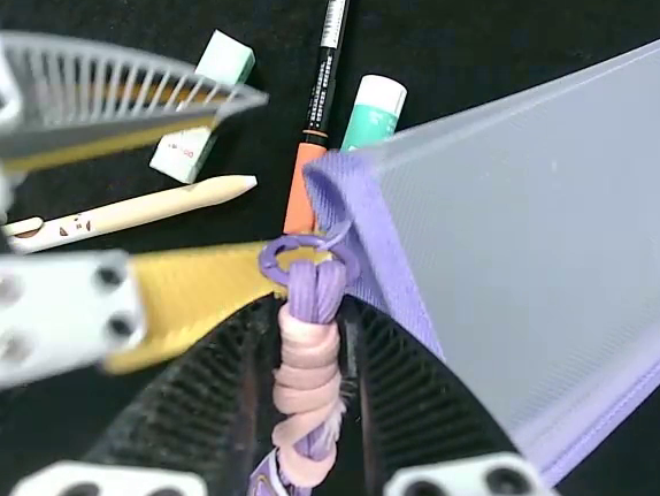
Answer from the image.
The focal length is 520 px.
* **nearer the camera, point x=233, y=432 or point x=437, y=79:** point x=233, y=432
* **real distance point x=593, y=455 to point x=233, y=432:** 21.6 centimeters
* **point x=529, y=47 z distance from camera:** 22.8 centimeters
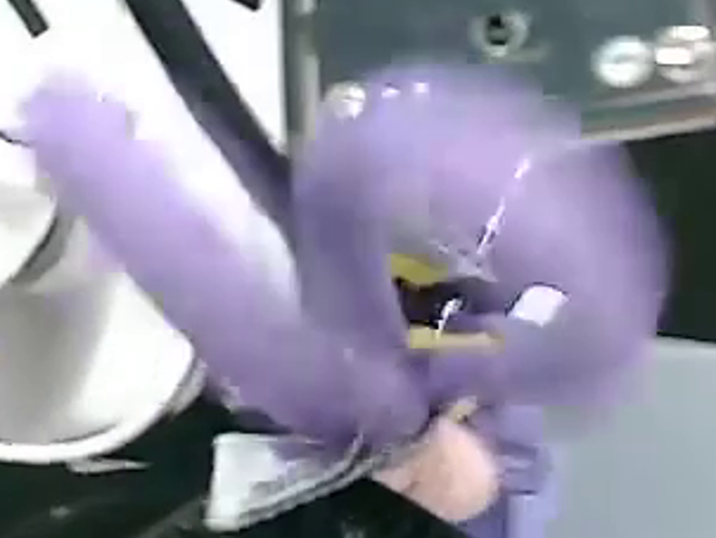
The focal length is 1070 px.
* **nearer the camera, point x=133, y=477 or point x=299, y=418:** point x=299, y=418
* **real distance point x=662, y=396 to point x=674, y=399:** 0.4 centimeters
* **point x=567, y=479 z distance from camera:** 27.7 centimeters
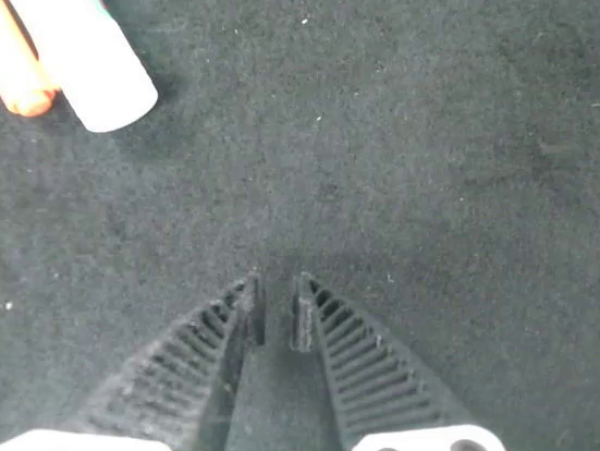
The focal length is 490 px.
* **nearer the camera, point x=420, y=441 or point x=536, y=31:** point x=420, y=441
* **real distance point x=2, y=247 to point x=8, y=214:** 1.0 centimeters
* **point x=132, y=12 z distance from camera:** 15.0 centimeters
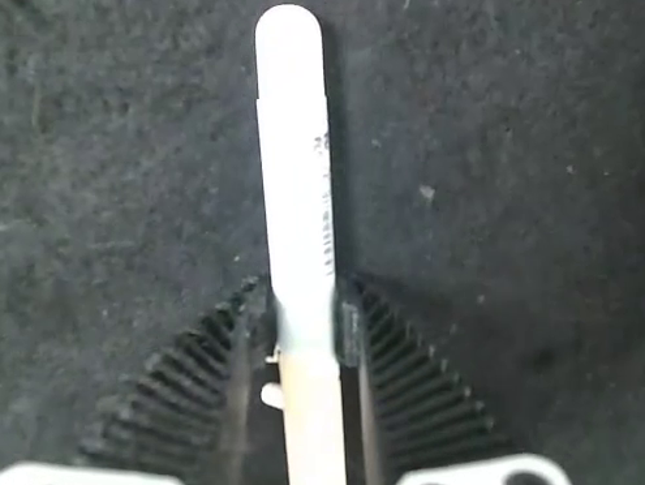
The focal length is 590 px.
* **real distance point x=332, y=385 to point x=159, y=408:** 4.6 centimeters
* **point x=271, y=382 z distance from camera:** 13.2 centimeters
